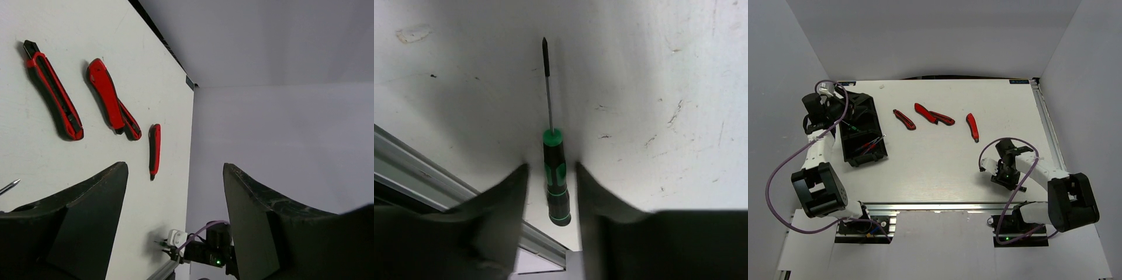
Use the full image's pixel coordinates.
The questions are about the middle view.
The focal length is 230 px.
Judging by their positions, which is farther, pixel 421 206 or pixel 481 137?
pixel 421 206

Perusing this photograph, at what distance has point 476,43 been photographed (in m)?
0.083

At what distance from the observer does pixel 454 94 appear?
0.101 meters

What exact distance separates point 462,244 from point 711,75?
0.355ft

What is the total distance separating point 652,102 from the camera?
0.345 ft

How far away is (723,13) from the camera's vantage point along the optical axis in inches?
2.96

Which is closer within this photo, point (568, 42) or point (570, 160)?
point (568, 42)

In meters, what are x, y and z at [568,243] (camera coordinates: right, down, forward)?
(0.010, 0.131, 0.297)

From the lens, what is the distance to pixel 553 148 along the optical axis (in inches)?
4.70

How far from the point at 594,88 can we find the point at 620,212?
0.053m

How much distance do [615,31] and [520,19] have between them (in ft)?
0.109

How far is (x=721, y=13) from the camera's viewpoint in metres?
0.075

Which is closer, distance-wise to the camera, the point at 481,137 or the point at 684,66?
the point at 684,66

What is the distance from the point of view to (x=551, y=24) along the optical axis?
0.254ft

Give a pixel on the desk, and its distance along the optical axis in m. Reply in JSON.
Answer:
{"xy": [654, 87], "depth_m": 0.099}

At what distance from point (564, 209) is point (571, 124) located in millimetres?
76

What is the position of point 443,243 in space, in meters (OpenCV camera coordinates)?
(-0.025, 0.021, 0.048)

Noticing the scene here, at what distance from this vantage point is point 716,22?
0.077 meters
